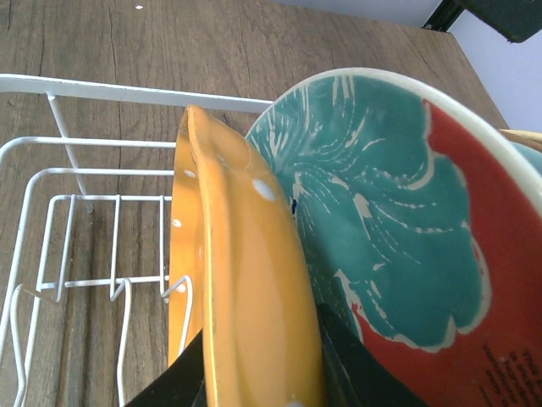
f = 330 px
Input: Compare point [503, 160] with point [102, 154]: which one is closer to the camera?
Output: Point [503, 160].
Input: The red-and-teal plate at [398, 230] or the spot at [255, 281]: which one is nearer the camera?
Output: The spot at [255, 281].
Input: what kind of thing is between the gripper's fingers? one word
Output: plate
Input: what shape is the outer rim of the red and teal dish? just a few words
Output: round and curved
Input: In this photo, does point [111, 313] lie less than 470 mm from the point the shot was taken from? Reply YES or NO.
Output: YES.
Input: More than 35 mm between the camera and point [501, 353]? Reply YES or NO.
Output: YES.
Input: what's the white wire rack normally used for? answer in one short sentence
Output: it's used to hold dishes while they dry.
